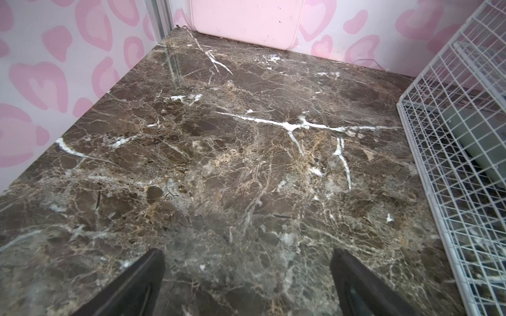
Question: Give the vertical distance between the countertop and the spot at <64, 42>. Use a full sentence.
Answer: The spot at <64, 42> is 1.6 inches above the countertop.

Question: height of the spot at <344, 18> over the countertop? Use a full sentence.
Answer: The spot at <344, 18> is 2.2 inches above the countertop.

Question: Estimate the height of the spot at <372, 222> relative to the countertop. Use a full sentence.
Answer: Measured up from the countertop, the spot at <372, 222> is at 0.0 inches.

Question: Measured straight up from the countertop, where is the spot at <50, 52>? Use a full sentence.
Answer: The spot at <50, 52> is 1.6 inches above the countertop.

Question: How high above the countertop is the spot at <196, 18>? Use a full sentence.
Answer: Relative to the countertop, the height of the spot at <196, 18> is 0.9 inches.

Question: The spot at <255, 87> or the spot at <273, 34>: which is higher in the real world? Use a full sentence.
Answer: The one that's higher is the spot at <273, 34>.

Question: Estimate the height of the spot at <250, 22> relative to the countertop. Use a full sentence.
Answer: Relative to the countertop, the height of the spot at <250, 22> is 1.3 inches.

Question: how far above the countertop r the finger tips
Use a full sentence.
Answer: The tool tip's height over the countertop is 2.4 inches.

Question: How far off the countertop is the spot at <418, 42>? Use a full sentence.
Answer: Relative to the countertop, the height of the spot at <418, 42> is 1.7 inches.

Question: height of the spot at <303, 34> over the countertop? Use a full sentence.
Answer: Measured up from the countertop, the spot at <303, 34> is at 1.0 inches.

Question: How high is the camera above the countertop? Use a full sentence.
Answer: The camera is 6.5 inches above the countertop.

